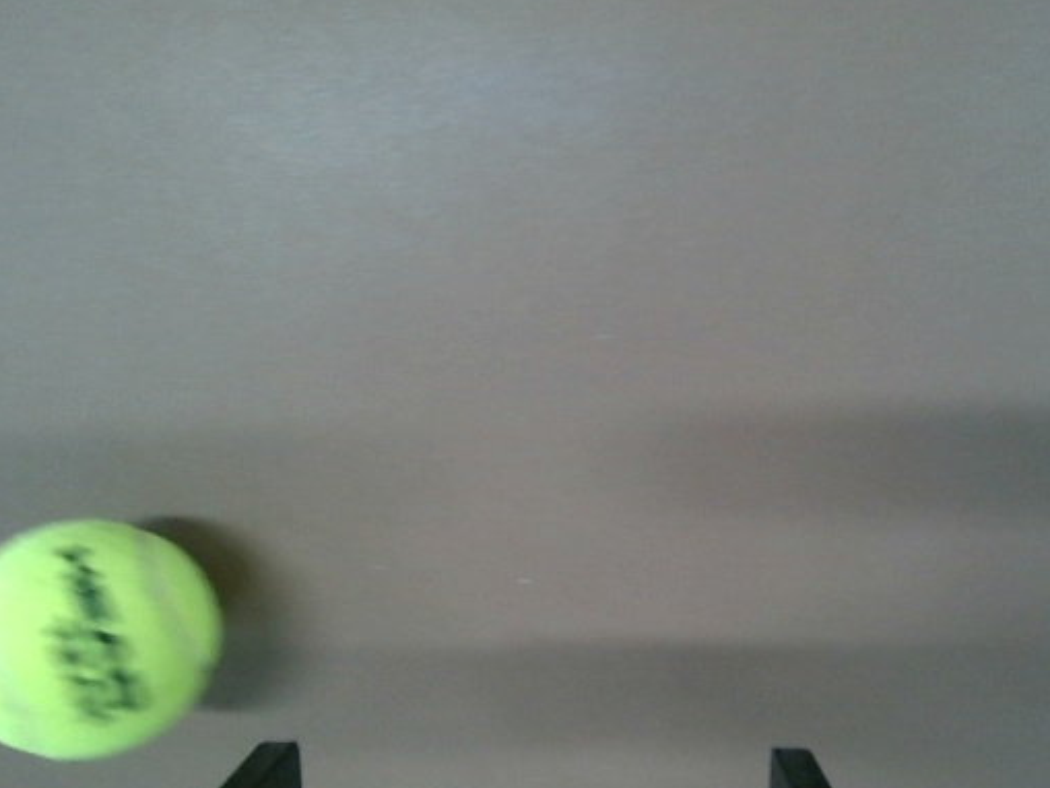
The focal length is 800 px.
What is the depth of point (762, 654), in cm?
23.4
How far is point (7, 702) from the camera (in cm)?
18.9
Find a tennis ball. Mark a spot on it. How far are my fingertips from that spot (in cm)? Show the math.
Where the fingertips would meet: pixel (542, 766), depth ≈ 16.4 cm
Tennis ball: pixel (83, 628), depth ≈ 19.2 cm
Ahead = object depth − fingertip depth = 19.2 − 16.4 = 2.8 cm
Right of the fingertips ≈ -11.3 cm
Down from the fingertips ≈ -2.3 cm
Total distance = √(ahead² + right² + down²) = √(2.8² + (-11.3)² + (-2.3)²) = 11.9 cm
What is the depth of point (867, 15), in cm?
19.2
